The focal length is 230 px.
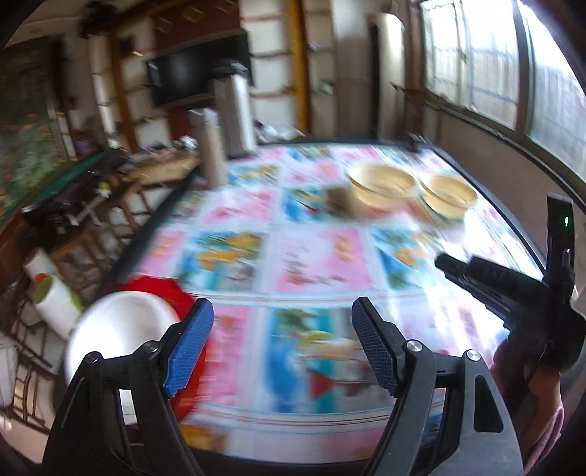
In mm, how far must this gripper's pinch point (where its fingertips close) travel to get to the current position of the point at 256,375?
121

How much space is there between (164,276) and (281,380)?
22.7 centimetres

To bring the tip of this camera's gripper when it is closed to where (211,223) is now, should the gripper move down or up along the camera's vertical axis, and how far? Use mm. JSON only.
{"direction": "up", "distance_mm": 64}

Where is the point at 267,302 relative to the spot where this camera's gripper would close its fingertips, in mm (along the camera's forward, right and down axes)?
(134, -17, 40)

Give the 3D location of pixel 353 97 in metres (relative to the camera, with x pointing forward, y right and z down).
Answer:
(1.923, 0.750, -1.475)

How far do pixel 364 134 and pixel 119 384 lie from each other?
257.6 cm

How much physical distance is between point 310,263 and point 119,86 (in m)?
3.161

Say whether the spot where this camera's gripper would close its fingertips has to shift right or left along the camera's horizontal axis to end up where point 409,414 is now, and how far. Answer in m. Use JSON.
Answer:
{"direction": "right", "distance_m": 0.036}

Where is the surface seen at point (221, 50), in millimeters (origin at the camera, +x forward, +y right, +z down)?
(1619, -603, -1909)

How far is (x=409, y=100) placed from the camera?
133.1 centimetres

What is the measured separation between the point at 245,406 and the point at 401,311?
20.2 cm

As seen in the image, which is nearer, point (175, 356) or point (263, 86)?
point (175, 356)

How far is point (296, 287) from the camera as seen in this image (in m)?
0.279

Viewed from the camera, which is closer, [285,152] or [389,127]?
[285,152]

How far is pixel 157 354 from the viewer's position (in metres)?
0.066

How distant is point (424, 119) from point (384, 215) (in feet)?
5.226

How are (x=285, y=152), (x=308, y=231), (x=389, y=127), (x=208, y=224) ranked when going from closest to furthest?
(x=308, y=231)
(x=208, y=224)
(x=285, y=152)
(x=389, y=127)

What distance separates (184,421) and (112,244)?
201.1cm

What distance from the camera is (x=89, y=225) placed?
3.559ft

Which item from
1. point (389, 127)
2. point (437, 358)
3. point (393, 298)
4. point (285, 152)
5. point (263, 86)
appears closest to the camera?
point (437, 358)

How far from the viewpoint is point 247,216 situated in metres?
0.405

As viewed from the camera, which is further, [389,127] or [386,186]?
[389,127]

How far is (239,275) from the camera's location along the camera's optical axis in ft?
0.990

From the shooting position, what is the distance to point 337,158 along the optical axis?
0.593 meters

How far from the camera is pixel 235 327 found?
0.241 metres

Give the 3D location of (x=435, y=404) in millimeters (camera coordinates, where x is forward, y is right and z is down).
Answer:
(140, 154, 165)

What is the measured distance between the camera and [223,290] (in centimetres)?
28.3
